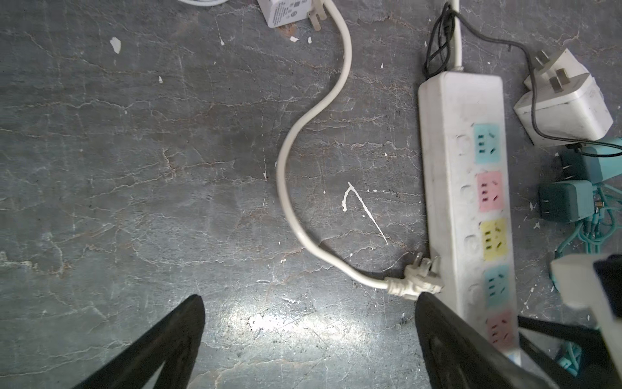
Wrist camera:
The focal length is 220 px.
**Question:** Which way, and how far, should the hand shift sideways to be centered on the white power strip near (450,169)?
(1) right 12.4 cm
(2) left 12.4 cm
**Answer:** 1

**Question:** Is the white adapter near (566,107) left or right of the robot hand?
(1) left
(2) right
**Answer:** 2

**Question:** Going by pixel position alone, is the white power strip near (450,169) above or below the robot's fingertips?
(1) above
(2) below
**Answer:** 1

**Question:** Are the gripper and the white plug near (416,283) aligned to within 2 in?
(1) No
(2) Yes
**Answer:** 1

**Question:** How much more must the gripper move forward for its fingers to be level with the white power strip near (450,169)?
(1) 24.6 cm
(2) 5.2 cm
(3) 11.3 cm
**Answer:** 3

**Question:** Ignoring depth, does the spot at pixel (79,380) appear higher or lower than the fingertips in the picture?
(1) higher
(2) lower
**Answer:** 2

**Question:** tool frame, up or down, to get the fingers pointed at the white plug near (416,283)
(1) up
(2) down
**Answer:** 2

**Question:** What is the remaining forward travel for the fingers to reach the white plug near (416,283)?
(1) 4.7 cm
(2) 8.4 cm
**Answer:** 2

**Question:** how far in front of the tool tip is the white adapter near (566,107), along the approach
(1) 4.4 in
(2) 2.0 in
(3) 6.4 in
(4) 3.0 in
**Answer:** 3

